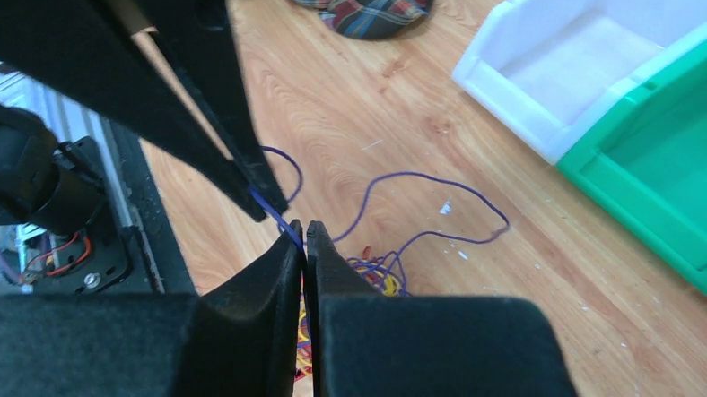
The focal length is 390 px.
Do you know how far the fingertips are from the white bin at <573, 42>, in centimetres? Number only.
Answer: 36.6
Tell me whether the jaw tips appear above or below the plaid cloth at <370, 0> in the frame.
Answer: below
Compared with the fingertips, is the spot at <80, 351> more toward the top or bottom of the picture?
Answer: bottom
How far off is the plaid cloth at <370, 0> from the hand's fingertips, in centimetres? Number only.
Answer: 37.1
